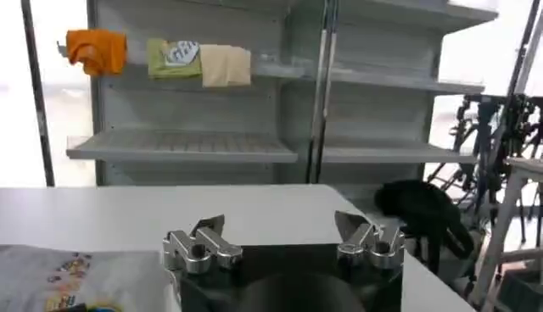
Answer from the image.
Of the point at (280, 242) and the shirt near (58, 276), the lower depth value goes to the shirt near (58, 276).
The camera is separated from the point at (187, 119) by 1.5 meters.
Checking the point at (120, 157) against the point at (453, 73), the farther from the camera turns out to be the point at (453, 73).
